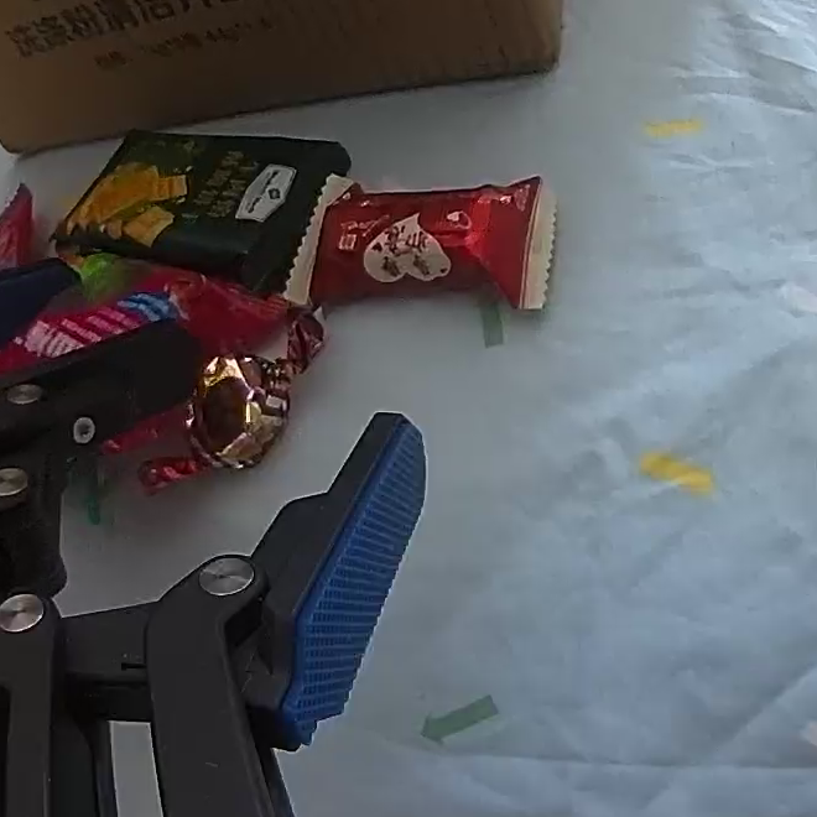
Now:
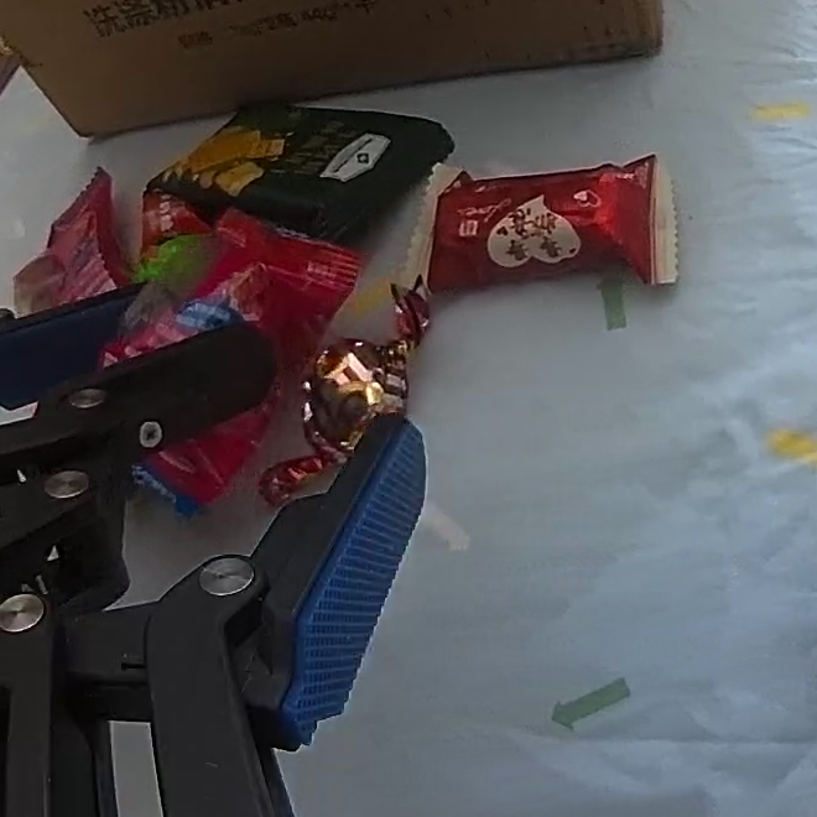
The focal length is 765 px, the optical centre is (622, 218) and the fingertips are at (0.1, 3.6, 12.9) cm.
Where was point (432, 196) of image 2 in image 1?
[321, 207]
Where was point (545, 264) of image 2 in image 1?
[419, 281]
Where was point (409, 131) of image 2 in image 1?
[312, 157]
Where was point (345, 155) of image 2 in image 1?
[256, 191]
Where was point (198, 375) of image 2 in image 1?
[126, 373]
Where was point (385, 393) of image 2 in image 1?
[263, 410]
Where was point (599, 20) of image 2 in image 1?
[492, 37]
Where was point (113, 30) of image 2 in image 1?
[34, 50]
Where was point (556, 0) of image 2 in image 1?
[448, 18]
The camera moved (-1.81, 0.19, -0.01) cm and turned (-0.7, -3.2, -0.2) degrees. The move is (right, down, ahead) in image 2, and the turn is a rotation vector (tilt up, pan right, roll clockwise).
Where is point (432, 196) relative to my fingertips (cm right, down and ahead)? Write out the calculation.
In image 1: (321, 207)
Lens distortion: too large to triangulate
Depth by eye ≈ 18.4 cm
Right of the camera = (x − centre x) × depth ÷ focal length = (432 − 622) × 18.4 ÷ 765 = -4.6 cm
Down from the camera = (y − centre y) × depth ÷ focal length = (196 − 218) × 18.4 ÷ 765 = -0.5 cm
Offset = (right, down, depth) − fingertips = (-4.6, -0.5, 18.4) − (0.1, 3.6, 12.9) = (-4.7, -4.1, 5.5) cm
If I closed now, would that point be between the fingertips? no
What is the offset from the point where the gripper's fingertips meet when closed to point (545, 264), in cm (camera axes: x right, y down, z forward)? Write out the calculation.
In image 1: (419, 281)
Lens distortion: small
Corrected for the turn = (419, 281) rotated by (0.7, 3.2, 0.2) degrees = (464, 270)
Parallax in x = 464 − 545 = -81 px
Pixels from centre = 464 − 622 = -158 px
Depth = (focal length × move right − pixels from centre × move ahead) ÷ parallax = (765 × (-1.81) − (-158) × (-0.01)) ÷ (-81) = (-1384.65 − 1.58) ÷ (-81) = -1386.23 ÷ (-81) = 17.1 cm
Right of the camera = (x − centre x) × depth ÷ focal length = (545 − 622) × 17.1 ÷ 765 = -1.7 cm
Down from the camera = (y − centre y) × depth ÷ focal length = (264 − 218) × 17.1 ÷ 765 = 1.0 cm
Offset = (right, down, depth) − fingertips = (-1.7, 1.0, 17.1) − (0.1, 3.6, 12.9) = (-1.8, -2.6, 4.2) cm
If I closed now, would that point be between the fingertips? no
